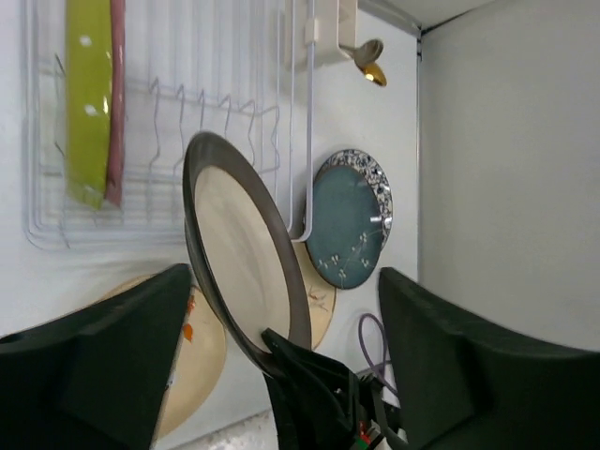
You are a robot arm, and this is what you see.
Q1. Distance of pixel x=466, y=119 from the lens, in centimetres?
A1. Approximately 80.7cm

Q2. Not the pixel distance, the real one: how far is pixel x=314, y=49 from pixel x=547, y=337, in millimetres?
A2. Approximately 690mm

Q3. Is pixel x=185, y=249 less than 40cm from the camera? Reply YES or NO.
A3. NO

